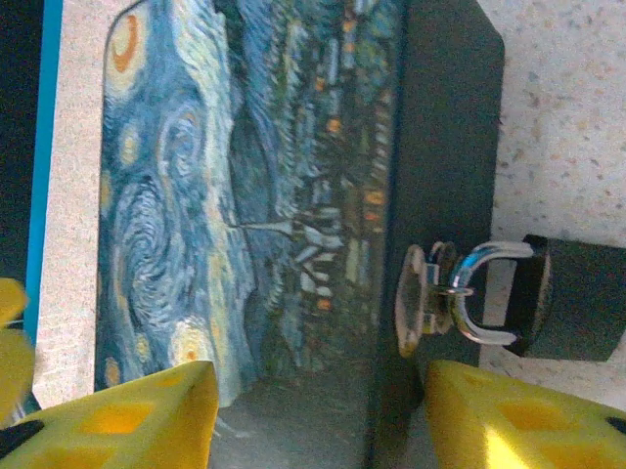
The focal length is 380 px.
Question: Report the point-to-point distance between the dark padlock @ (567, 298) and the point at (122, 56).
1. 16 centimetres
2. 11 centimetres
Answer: 1

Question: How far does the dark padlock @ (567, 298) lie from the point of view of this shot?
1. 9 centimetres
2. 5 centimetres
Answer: 1

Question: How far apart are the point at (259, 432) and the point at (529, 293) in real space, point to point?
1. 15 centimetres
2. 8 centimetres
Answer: 2

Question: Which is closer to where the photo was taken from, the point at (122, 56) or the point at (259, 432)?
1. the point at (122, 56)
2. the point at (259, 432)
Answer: 2

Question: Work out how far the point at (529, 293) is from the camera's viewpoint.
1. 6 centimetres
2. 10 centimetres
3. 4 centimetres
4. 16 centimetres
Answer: 2

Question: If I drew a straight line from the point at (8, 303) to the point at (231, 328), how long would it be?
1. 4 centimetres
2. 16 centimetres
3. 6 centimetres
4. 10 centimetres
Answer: 2

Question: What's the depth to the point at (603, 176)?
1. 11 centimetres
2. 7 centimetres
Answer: 1

